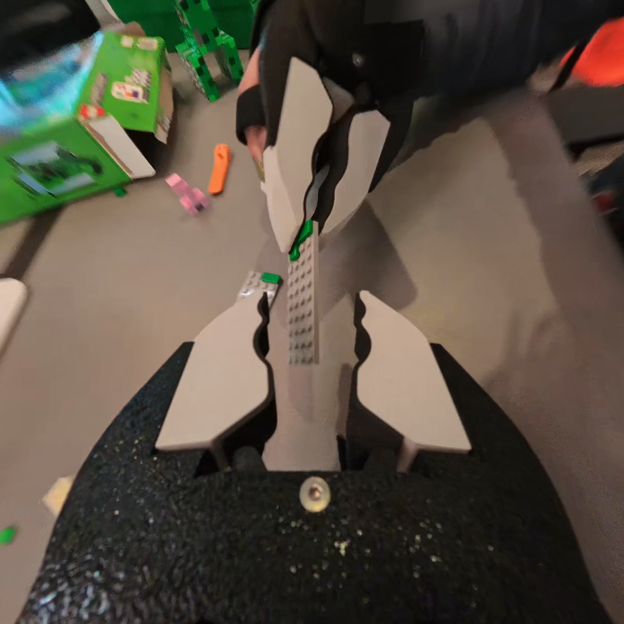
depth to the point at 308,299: 13.9 centimetres
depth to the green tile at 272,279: 22.9 centimetres
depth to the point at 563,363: 16.6 centimetres
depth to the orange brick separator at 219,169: 30.6 centimetres
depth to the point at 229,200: 29.0 centimetres
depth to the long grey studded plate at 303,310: 14.6 centimetres
